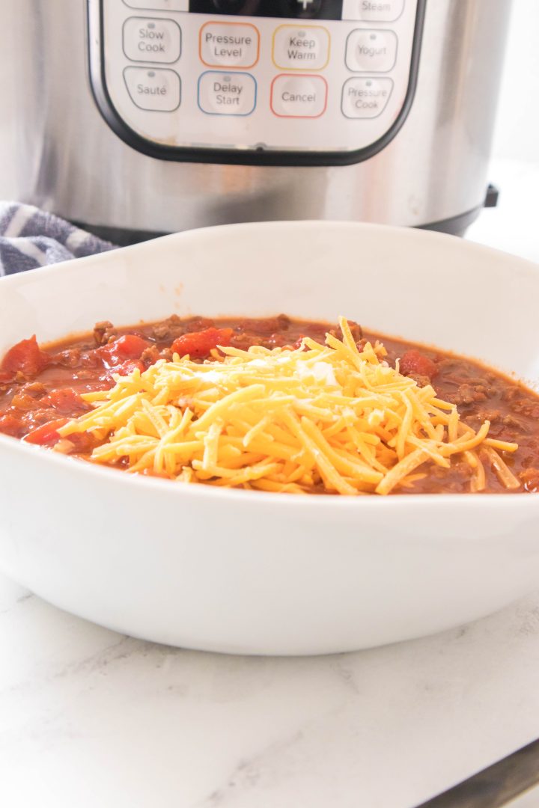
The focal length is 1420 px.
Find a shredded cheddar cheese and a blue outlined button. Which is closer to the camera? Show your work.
Shredded cheddar cheese: pixel (284, 421), depth ≈ 41.2 cm
Blue outlined button: pixel (226, 93), depth ≈ 53.8 cm
Compare the depths: 41.2 < 53.8
Closer: shredded cheddar cheese
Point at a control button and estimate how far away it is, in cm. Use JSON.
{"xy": [230, 44], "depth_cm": 53.0}
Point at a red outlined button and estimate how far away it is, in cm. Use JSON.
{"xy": [298, 96], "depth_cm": 54.2}
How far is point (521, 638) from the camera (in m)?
0.41
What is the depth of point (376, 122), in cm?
55.6
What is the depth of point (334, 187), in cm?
57.1
